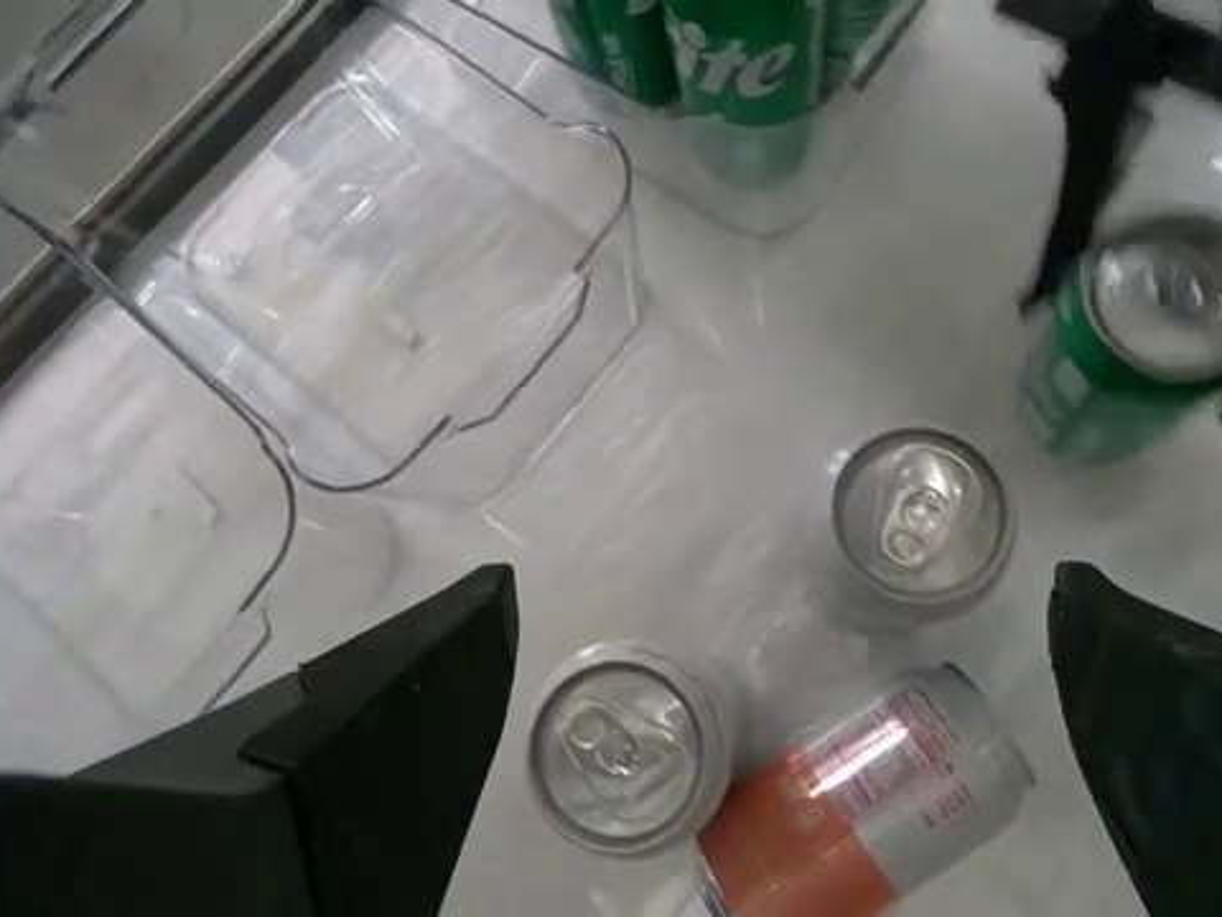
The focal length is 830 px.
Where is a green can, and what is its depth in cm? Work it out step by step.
Pixel: (1154, 322)
Edge pixels: (1076, 271), (1206, 400)
Apparent size = sqrt((1206 - 1076)^2 + (400 - 271)^2) = 183 px
Real size: about 5.8 cm
Depth = focal length * real size / apparent size = 830 * 5.8 / 183 = 26.3 cm
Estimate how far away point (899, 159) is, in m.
0.413
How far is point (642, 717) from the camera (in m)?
0.249
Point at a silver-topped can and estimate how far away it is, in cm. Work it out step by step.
Pixel: (635, 727)
Edge pixels: (596, 848), (665, 654)
Apparent size = sqrt((665 - 596)^2 + (848 - 654)^2) = 206 px
Real size: about 6.0 cm
Depth = focal length * real size / apparent size = 830 * 6.0 / 206 = 24.2 cm
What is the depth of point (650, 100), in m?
0.387
